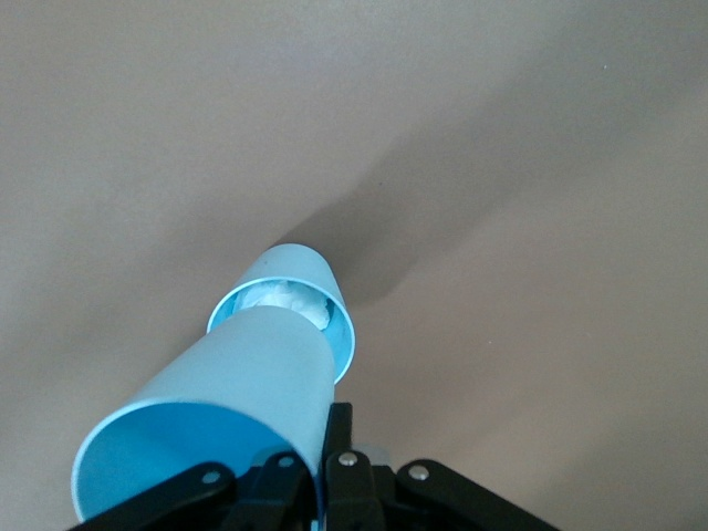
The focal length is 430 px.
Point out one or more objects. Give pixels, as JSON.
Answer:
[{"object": "paler cup", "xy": [333, 304]}, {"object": "held cup", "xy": [222, 410]}]

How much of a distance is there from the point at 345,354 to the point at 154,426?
0.324 feet

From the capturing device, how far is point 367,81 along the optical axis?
0.254m

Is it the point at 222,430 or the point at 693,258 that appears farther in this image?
the point at 693,258

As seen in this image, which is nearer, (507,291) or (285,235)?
(285,235)

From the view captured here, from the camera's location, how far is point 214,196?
27.3cm

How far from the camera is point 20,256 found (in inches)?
11.00

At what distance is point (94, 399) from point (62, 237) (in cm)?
12.9

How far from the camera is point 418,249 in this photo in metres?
0.297

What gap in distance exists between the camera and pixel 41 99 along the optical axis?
0.246 m

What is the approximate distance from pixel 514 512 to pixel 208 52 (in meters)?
0.261

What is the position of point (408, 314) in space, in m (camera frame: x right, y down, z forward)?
(0.038, 0.035, 0.315)

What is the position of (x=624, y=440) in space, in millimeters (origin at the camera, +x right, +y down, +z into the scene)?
(233, 151, 369)

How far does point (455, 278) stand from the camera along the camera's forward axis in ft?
1.005

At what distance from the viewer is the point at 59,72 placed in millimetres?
242

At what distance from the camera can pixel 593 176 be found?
0.934 ft

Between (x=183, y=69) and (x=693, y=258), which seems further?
(x=693, y=258)

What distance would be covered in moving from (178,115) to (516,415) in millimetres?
337
